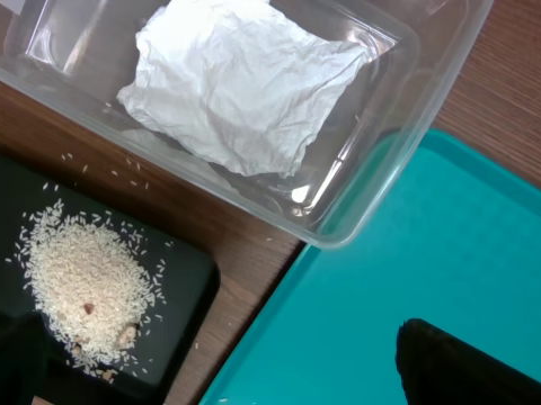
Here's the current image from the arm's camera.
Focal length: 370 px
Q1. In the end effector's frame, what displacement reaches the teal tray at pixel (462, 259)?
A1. 0.209 m to the right, 0.112 m down, 0.196 m forward

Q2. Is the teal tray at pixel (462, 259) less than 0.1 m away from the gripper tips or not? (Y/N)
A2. N

